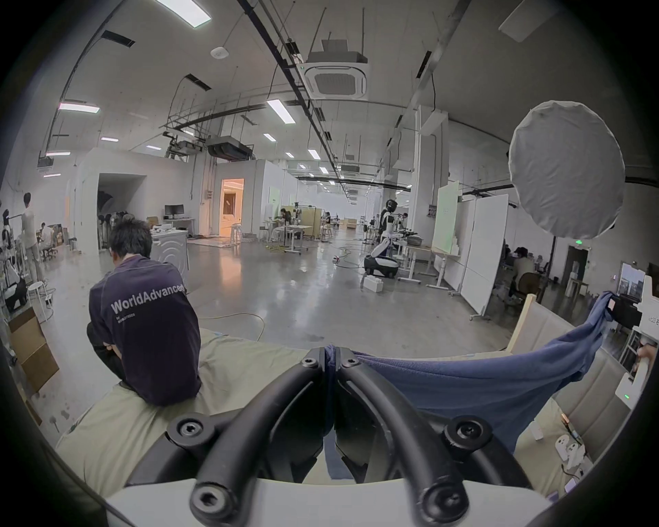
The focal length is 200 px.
Input: Okay, pixel (272, 210) versus pixel (424, 283): which one's closer to the camera?
Output: pixel (424, 283)
Input: pixel (382, 104) further than 220 cm from cam
Output: Yep
Input: Which has the larger distance to the camera, pixel (194, 142) or pixel (264, 266)?
Output: pixel (194, 142)
Input: Is distance camera to pixel (305, 173) smaller than 1000 cm?
Output: Yep
Input: Straight-line distance, pixel (194, 142) to pixel (272, 210) (cm)? A rough figure will do. Leave out the unit.
Output: 414
Input: Camera distance of pixel (218, 118) (cm)? A rough figure will do. Leave out the unit.
Output: 491
